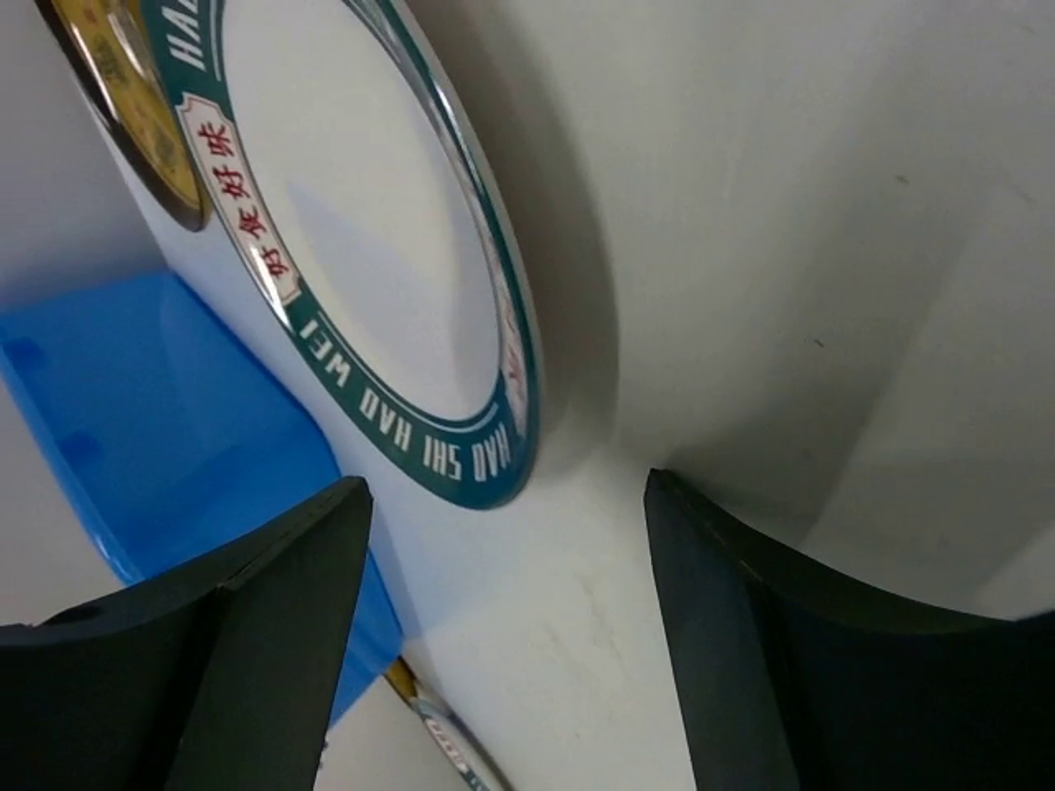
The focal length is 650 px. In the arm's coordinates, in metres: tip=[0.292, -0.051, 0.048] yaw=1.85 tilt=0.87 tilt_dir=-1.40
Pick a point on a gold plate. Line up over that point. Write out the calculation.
Gold plate: pixel (96, 32)
Spot straight below the gripper: (537, 464)
Gap right in the picture ≈ -0.288 m
Gap up in the picture ≈ 0.035 m
Picture right, in the arm's axes = (cos(yaw), sin(yaw)) = (cos(1.85), sin(1.85)) = (-0.276, 0.961)
Picture up, in the arm's axes = (-sin(yaw), cos(yaw)) = (-0.961, -0.276)
Move = gap right × picture right + gap up × picture up = -0.288 × (-0.276, 0.961) + 0.035 × (-0.961, -0.276) = (0.046, -0.286) m
Target = tip + move = (0.292, -0.051) + (0.046, -0.286) = (0.338, -0.337) m
Length of the move = √(0.046² + (-0.286)²) = 0.290 m
Lined up before moving (within 0.02 m)? 0.290 ≥ 0.02, so no
